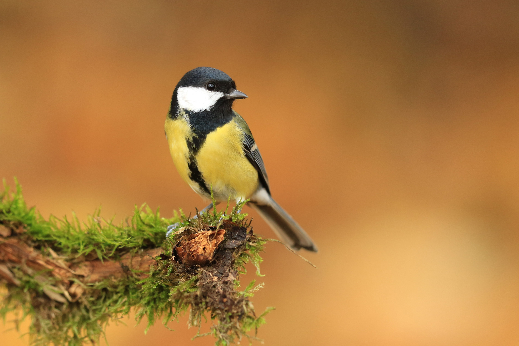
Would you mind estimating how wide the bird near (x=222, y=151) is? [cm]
4.3 centimeters
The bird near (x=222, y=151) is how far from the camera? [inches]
10.8 inches
